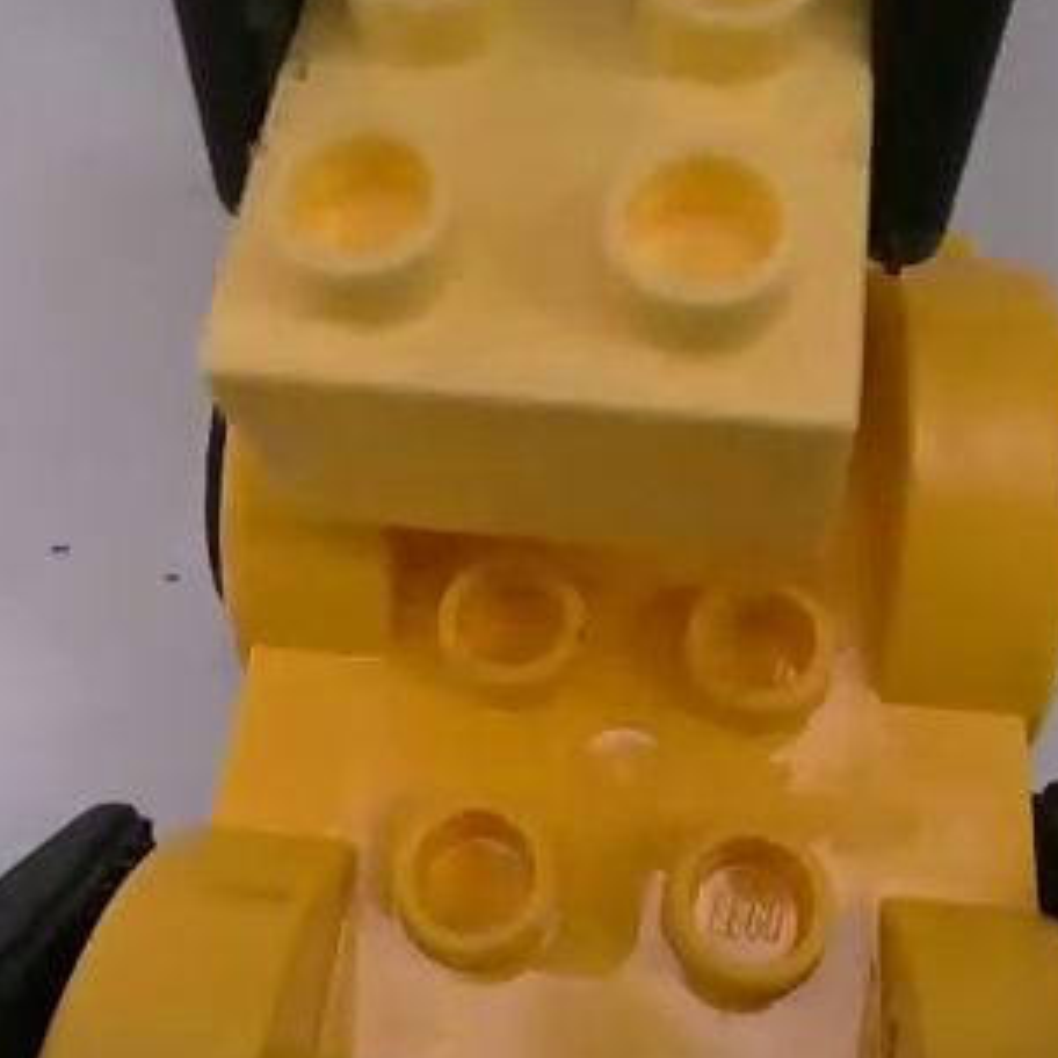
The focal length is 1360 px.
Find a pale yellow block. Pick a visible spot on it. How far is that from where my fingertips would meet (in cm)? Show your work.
Where the fingertips would meet: at (583, 875), depth ≈ 9.5 cm
Pale yellow block: at (541, 283), depth ≈ 6.7 cm
Ahead = object depth - fingertip depth = 6.7 - 9.5 = -2.8 cm
Right of the fingertips ≈ -0.2 cm
Down from the fingertips ≈ -3.9 cm
Total distance = √(ahead² + right² + down²) = √((-2.8)² + (-0.2)² + (-3.9)²) = 4.8 cm
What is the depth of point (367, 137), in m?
0.069
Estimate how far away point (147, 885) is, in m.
0.077
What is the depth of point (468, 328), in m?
0.066
